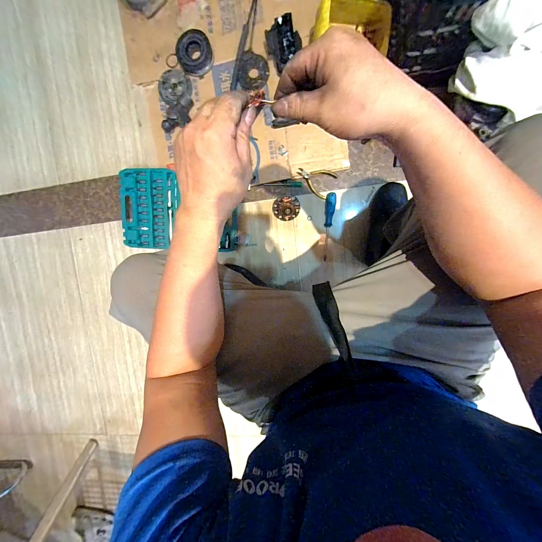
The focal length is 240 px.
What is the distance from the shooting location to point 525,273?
0.217m

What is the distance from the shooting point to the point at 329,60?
19.3cm

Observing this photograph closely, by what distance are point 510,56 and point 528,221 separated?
0.492m

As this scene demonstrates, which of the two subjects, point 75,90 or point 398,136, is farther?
point 75,90

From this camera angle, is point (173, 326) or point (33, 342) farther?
point (33, 342)

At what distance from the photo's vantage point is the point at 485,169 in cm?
20.6

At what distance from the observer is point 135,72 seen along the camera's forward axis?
0.764 meters

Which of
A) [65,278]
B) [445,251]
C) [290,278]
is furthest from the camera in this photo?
[65,278]

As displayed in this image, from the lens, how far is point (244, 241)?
785 millimetres

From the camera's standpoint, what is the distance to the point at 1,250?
0.943m

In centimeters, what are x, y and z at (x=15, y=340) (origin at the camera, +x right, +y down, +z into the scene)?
(-100.7, 27.6, 96.5)

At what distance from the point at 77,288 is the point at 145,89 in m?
0.718

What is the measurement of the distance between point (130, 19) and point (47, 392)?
1369 mm

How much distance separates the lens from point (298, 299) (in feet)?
1.298

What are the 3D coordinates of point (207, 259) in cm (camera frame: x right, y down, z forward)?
(-7.3, -1.3, 27.8)

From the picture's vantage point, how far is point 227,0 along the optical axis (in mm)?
714

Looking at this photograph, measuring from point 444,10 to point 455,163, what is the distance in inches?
18.75

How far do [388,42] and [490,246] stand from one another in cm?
65.8

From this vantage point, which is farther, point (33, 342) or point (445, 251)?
point (33, 342)

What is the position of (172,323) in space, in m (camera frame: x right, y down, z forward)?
(-0.117, 0.062, 0.289)

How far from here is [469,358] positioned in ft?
1.180

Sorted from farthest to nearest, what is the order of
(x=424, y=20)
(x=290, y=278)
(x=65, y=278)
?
1. (x=65, y=278)
2. (x=290, y=278)
3. (x=424, y=20)

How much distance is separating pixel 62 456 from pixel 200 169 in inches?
56.01
